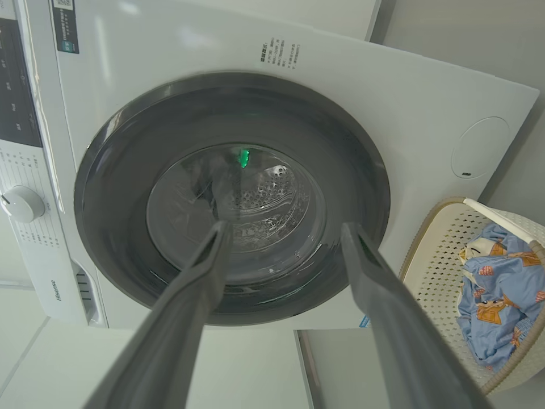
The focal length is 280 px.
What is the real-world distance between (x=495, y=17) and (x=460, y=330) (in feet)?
1.982

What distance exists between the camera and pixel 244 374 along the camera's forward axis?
957 mm

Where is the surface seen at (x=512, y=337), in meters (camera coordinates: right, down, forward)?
(0.338, 0.187, 0.382)

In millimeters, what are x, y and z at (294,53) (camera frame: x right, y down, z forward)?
(26, -181, 332)

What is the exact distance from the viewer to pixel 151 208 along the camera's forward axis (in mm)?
426

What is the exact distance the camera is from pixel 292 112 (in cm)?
33.5

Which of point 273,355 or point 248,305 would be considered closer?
point 248,305

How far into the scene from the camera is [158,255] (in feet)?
1.543

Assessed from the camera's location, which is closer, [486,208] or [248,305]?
[486,208]

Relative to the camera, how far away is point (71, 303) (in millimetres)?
504

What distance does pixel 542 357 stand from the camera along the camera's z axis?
1.130ft

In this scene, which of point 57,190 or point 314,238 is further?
point 314,238

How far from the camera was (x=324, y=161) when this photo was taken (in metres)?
0.391

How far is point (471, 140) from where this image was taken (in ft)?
1.418

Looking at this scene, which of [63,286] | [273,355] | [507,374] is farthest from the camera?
[273,355]

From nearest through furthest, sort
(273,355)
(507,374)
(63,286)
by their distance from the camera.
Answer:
(507,374) < (63,286) < (273,355)

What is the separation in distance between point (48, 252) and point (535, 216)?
774mm

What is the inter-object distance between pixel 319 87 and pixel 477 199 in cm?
37.5

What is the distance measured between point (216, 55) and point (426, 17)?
27.28 inches

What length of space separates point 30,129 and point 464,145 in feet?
2.009

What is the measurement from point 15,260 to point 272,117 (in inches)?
48.14

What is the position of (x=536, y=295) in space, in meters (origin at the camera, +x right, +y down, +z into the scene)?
(0.332, 0.115, 0.339)

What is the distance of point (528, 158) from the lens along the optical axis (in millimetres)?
446
